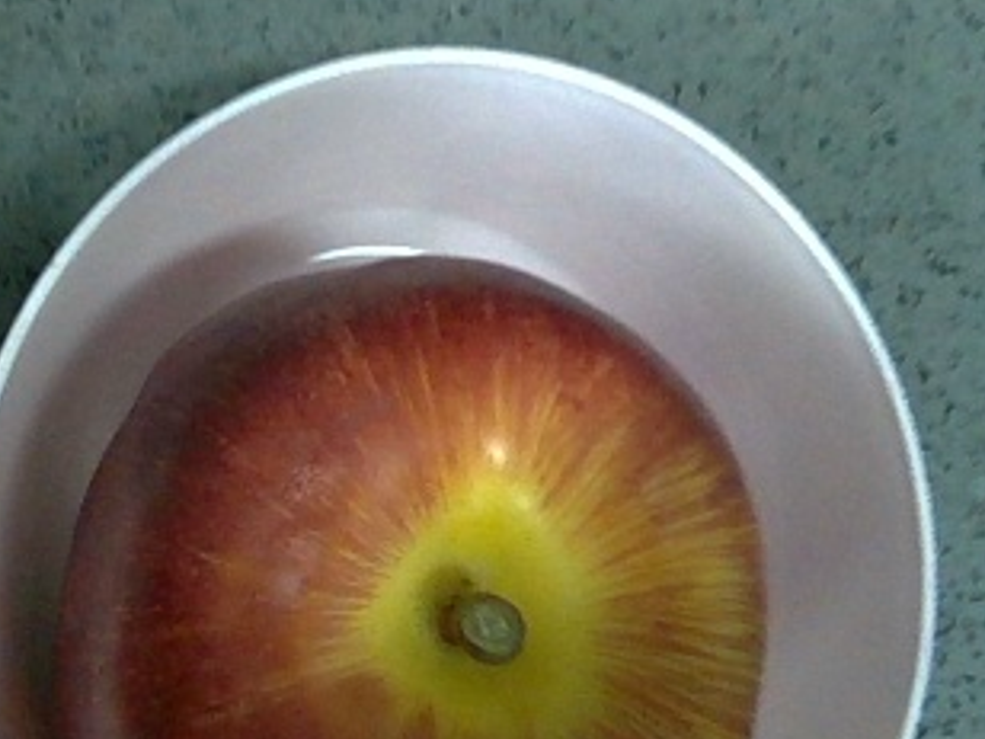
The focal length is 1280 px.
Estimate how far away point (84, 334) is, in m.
0.14
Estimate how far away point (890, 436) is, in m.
0.15
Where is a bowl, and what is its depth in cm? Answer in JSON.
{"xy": [532, 164], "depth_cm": 17.2}
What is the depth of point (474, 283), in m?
0.13
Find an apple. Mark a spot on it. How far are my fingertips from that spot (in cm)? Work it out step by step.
Where the fingertips would meet: pixel (485, 446), depth ≈ 10.2 cm
Apple: pixel (410, 641), depth ≈ 11.5 cm
Ahead = object depth - fingertip depth = 11.5 - 10.2 = 1.3 cm
Right of the fingertips ≈ -0.5 cm
Down from the fingertips ≈ 2.0 cm
Distance = sqrt(ahead^2 + right^2 + down^2) = sqrt(1.3^2 + (-0.5)^2 + 2.0^2) = 2.4 cm
